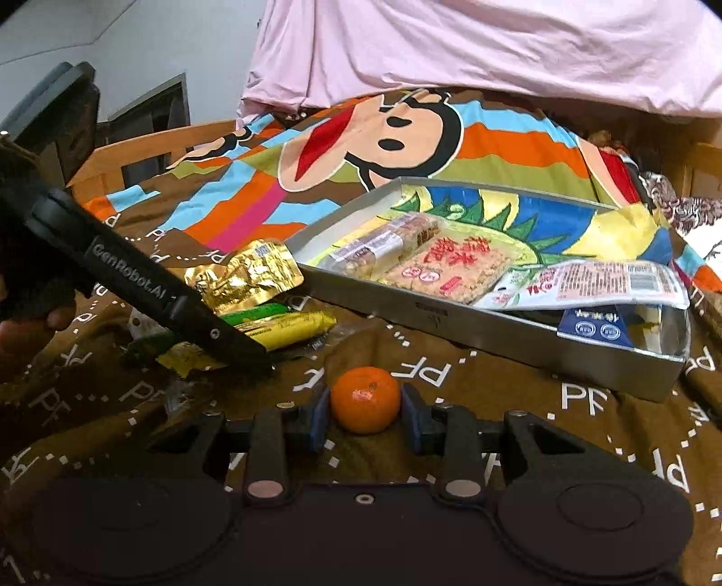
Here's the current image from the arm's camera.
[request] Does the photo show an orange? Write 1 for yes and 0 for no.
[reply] 1
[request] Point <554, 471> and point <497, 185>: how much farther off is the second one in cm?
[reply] 33.2
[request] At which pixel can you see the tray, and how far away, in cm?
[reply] <497, 336>, 19.8 centimeters
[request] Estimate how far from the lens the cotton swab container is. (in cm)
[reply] not in view
